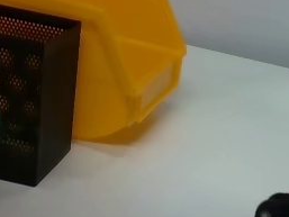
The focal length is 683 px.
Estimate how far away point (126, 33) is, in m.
0.651
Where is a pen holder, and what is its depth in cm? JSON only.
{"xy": [13, 92], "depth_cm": 47.0}
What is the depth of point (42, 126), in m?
0.479
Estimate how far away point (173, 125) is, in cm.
63.6
